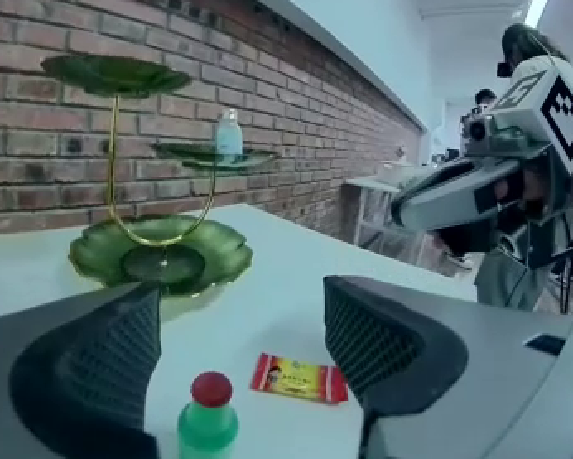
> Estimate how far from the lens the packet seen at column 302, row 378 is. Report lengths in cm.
23.2
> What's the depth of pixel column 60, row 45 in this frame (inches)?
11.5
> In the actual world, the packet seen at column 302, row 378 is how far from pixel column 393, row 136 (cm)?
274.4
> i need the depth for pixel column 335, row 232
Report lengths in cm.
175.5
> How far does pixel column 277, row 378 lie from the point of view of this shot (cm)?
22.7
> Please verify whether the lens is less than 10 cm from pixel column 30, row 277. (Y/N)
N
